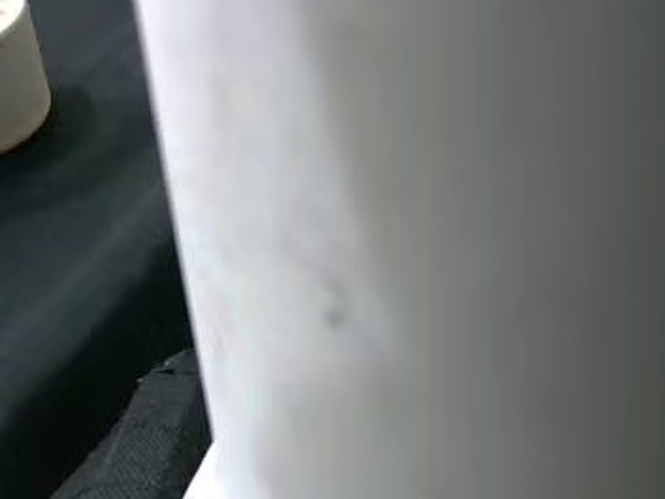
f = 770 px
The depth at the surface at (613,375) is 4.5 centimetres.
The distance between the lens and the surface at (232,157) is 5.1 centimetres.
The distance of the surface at (485,29) from the surface at (519,74) is about 0.3 centimetres.
Along the camera's viewing axis, the surface at (596,298) is 4.4 centimetres out.
The distance from the surface at (596,298) to the surface at (232,157) is 2.5 centimetres.
